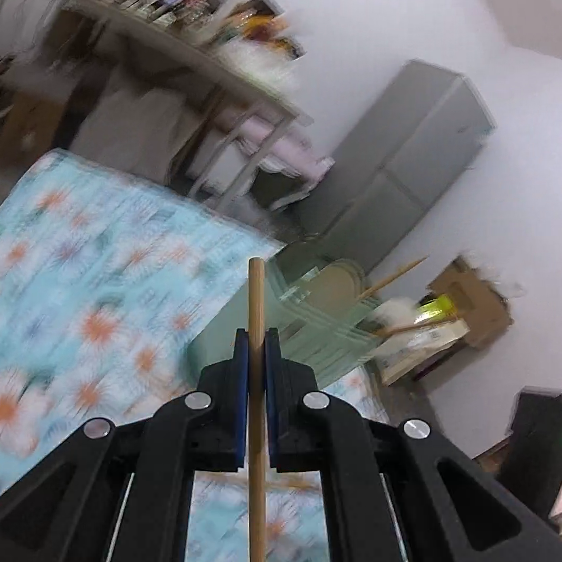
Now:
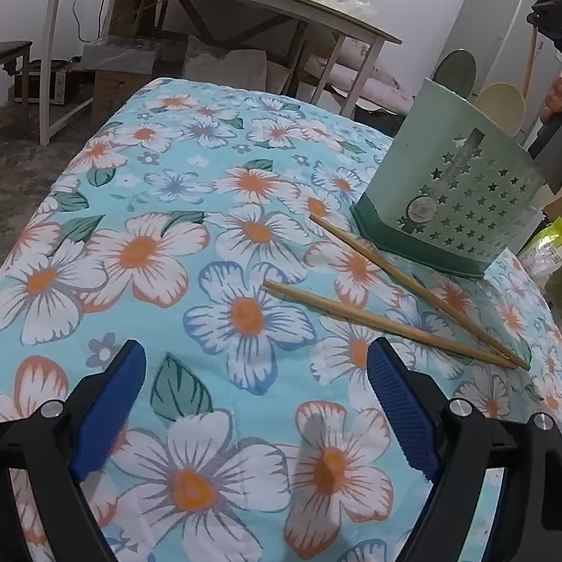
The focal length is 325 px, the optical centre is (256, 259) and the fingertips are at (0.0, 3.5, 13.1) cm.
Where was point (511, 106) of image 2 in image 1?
[344, 287]
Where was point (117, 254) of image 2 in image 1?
out of view
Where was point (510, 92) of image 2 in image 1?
[344, 277]
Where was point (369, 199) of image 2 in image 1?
[202, 341]
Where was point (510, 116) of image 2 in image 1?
[341, 299]
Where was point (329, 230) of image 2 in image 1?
[151, 385]
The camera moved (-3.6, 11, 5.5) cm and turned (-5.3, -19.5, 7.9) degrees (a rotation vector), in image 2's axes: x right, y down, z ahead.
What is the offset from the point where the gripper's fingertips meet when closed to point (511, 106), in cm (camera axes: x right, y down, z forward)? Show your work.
Same point in image 1: (344, 287)
Lens distortion: too large to triangulate
Depth by eye: about 17.3 cm
Right of the camera: about 19.9 cm
Down from the camera: about -12.0 cm
From the fingertips = (right, down, depth) - fingertips = (19.9, -12.0, 17.3) - (0.0, 3.5, 13.1) = (19.9, -15.5, 4.2) cm
Would the fingertips close on that exact spot? no
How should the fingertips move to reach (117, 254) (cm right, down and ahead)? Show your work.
Same point in image 1: out of view, so can't triangulate
Depth by eye: about 15.7 cm
Right of the camera: about -7.2 cm
Down from the camera: about -0.3 cm
From the fingertips = (right, down, depth) - fingertips = (-7.2, -0.3, 15.7) - (0.0, 3.5, 13.1) = (-7.2, -3.8, 2.6) cm
Would the fingertips close on that exact spot? no
